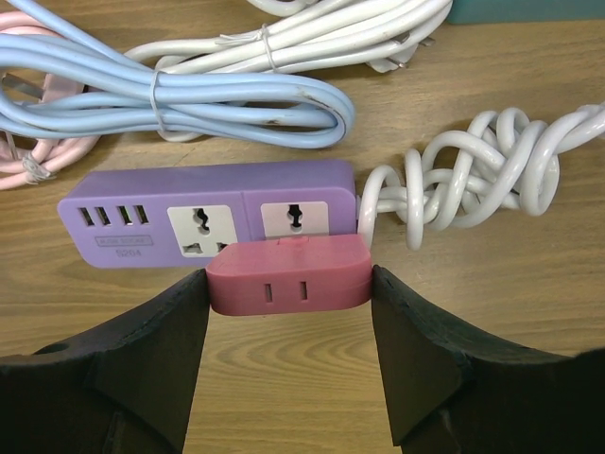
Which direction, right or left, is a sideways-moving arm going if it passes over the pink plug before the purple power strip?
Left
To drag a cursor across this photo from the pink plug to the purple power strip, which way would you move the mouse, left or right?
Left
